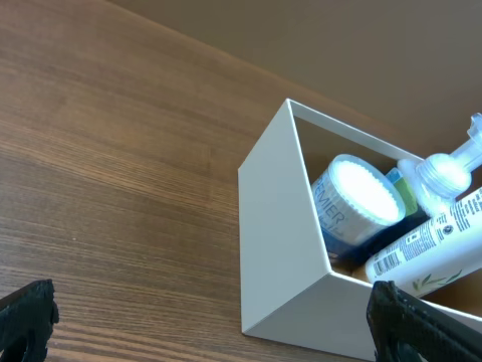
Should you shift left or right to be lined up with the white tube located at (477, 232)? right
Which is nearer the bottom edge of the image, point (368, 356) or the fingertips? point (368, 356)
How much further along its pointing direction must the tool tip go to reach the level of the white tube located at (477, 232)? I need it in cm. 12.0
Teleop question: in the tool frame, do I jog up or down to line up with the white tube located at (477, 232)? down
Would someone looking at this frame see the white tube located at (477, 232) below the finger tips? no
